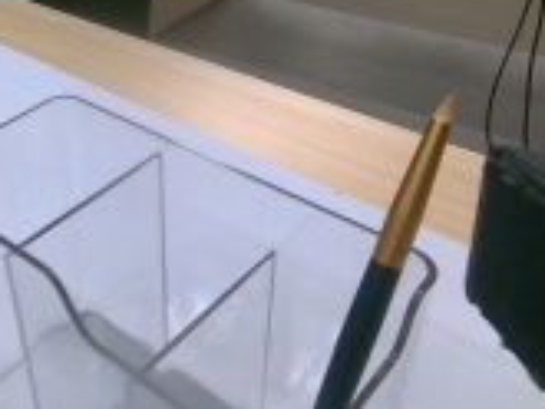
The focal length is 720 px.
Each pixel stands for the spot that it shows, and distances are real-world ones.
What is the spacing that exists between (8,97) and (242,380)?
272 millimetres

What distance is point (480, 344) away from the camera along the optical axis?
0.29 m

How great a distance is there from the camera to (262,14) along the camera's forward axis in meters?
2.01

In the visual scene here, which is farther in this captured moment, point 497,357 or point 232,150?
point 232,150

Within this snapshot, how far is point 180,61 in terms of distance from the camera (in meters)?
0.50

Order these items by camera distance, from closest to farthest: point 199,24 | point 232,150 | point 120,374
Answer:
point 120,374 < point 232,150 < point 199,24

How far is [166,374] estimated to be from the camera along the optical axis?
0.18 metres

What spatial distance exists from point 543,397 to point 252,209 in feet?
0.44

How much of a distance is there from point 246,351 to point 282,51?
1681mm

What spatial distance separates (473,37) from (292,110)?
3.555ft

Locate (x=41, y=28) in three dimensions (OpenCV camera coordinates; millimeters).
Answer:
(-181, -140, 538)

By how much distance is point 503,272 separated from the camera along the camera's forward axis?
0.09 meters

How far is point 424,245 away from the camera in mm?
331

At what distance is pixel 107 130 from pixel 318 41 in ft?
5.61

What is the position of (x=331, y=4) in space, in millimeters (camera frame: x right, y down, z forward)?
(121, -423, 1551)

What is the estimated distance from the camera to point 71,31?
537 mm

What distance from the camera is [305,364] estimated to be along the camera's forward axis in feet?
0.73

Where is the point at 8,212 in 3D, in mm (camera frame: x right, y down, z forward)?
(-81, 3, 213)

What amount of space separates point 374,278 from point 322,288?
0.095ft

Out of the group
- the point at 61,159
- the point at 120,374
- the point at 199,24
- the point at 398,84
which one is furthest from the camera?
the point at 199,24

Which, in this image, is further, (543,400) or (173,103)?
(173,103)

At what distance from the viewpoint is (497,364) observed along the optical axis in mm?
285

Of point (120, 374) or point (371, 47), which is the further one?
point (371, 47)
